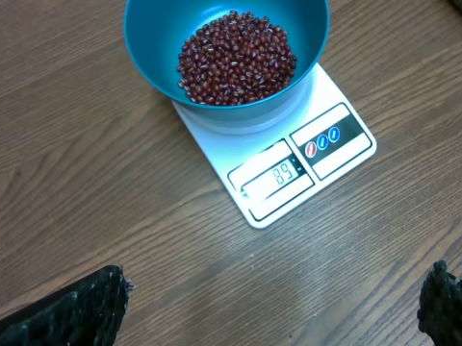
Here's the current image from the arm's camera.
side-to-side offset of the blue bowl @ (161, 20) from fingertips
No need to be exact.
11 cm to the left to line up with the blue bowl @ (161, 20).

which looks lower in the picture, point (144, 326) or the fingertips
In the picture, point (144, 326) appears lower than the fingertips.

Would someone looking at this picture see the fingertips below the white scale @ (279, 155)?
Yes.

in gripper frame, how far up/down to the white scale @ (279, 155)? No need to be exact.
For the arm to point straight at the white scale @ (279, 155), its up/down shift in the end effector's frame is 5 cm down.

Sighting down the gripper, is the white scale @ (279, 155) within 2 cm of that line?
no

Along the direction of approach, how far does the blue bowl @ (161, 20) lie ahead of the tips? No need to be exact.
Approximately 25 cm.

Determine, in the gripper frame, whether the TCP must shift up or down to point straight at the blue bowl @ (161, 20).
In the gripper frame, the vertical direction toward the blue bowl @ (161, 20) is up.

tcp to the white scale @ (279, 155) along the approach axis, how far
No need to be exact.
22 cm or so.

